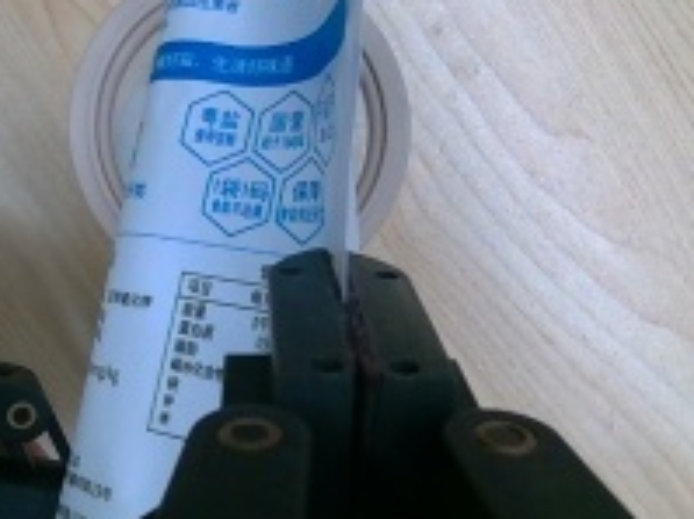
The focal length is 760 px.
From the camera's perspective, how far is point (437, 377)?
0.082 m

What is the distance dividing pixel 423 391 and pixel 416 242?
0.648 ft

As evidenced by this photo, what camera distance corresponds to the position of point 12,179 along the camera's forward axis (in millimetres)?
249

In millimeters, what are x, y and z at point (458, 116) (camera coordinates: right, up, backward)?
(39, 51, -278)

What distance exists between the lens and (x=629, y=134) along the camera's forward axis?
11.45 inches

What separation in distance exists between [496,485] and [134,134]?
5.10 inches

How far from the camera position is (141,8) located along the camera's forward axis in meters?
0.168

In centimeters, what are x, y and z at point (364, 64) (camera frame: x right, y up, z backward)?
(0.4, 4.5, -17.8)

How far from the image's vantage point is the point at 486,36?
279 mm

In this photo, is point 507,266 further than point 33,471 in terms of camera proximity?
Yes

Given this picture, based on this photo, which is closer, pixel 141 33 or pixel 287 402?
pixel 287 402

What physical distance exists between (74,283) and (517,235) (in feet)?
0.523

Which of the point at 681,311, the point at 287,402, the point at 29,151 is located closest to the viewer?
the point at 287,402

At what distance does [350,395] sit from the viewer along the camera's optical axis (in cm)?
8.3

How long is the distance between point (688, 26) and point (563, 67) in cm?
5.0

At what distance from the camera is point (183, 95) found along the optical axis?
0.148 metres

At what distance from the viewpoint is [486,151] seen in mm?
281
